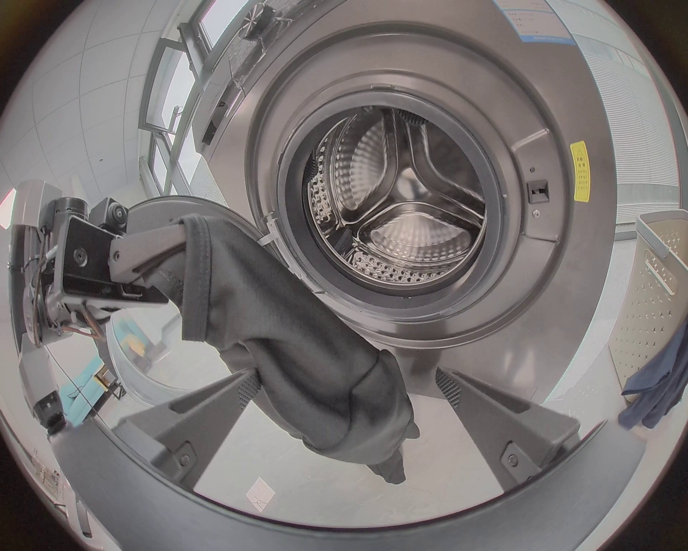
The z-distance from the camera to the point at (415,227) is 49.2 centimetres.
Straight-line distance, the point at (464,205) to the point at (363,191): 27.7 centimetres.
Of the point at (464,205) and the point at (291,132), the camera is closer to the point at (291,132).
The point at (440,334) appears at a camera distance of 27.6 centimetres.
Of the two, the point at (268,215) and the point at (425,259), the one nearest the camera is the point at (268,215).
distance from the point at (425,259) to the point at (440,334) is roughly 28.5 centimetres
